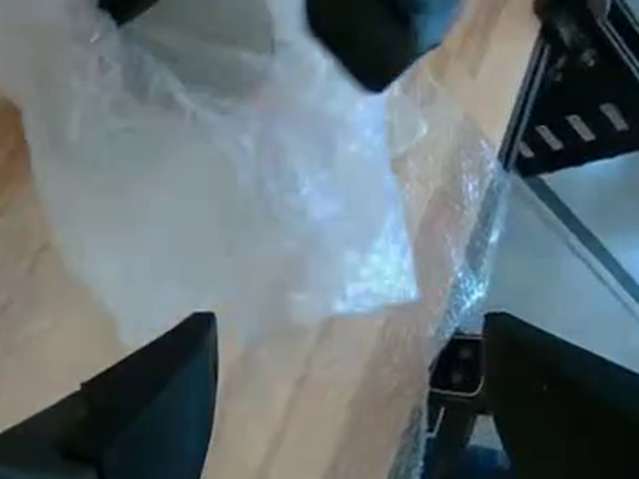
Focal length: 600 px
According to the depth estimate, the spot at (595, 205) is 217.8 cm from the camera.
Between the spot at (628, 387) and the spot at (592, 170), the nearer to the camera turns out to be the spot at (628, 387).
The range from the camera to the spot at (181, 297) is 32.8 cm.
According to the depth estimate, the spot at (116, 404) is 6.8 cm from the camera.
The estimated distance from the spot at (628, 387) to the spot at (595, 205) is 231.2 cm.
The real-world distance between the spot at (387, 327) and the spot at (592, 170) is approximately 205.3 cm.
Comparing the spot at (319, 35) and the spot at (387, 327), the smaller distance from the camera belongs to the spot at (319, 35).
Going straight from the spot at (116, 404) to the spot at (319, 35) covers 12.6 cm.
